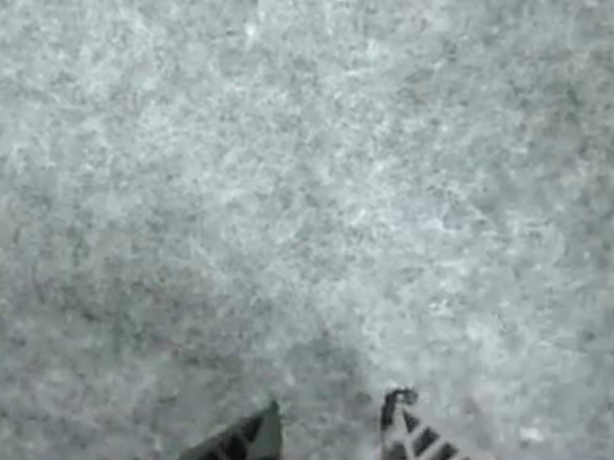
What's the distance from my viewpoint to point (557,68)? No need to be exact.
14 centimeters.
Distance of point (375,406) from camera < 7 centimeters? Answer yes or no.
No.
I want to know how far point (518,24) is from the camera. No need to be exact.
14 centimeters.
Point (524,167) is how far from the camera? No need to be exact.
14 centimeters.
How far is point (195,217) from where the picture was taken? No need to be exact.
14 centimeters.
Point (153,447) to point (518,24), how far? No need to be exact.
9 centimeters.
